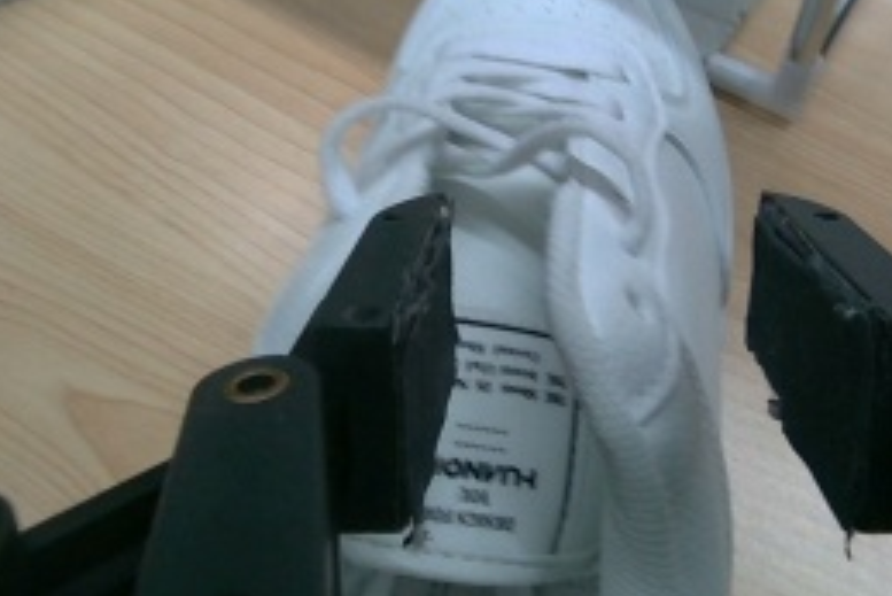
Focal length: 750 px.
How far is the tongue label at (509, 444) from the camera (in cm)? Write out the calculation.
True span ≈ 3.9 cm
Endpoints: (487, 555), (532, 332)
Span in the image = √((532 - 487)² + (555 - 332)²) = 227 px
Distance = focal length · true span / span in the image = 750 · 3.9 / 227 = 12.9 cm
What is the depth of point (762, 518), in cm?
19.4
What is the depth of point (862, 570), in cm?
18.8
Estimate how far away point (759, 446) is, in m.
0.204
